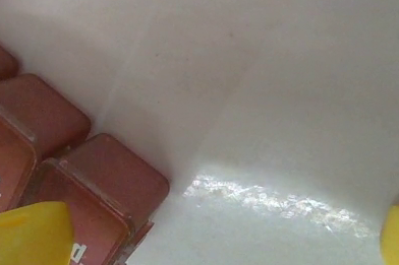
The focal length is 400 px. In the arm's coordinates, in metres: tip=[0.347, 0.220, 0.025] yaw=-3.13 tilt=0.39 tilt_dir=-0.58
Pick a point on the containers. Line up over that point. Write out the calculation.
Containers: at (2, 142)
Spot straight below the gripper: (241, 201)
Offset right in the image ≈ -0.055 m
Offset up in the image ≈ 0.017 m
Image right, in the arm's axes = (cos(yaw), sin(yaw)) = (cos(-3.13), sin(-3.13)) = (-1.000, -0.012)
Image up, in the arm's axes = (-sin(yaw), cos(yaw)) = (0.012, -1.000)
Move = offset right × image right + offset up × image up = -0.055 × (-1.000, -0.012) + 0.017 × (0.012, -1.000) = (0.055, -0.016) m
New position = tip + move = (0.347, 0.220) + (0.055, -0.016) = (0.402, 0.204) m
Distance to move = √(0.055² + (-0.016)²) = 0.057 m
Lined up before moving (within 0.02 m)? 0.057 ≥ 0.02, so no
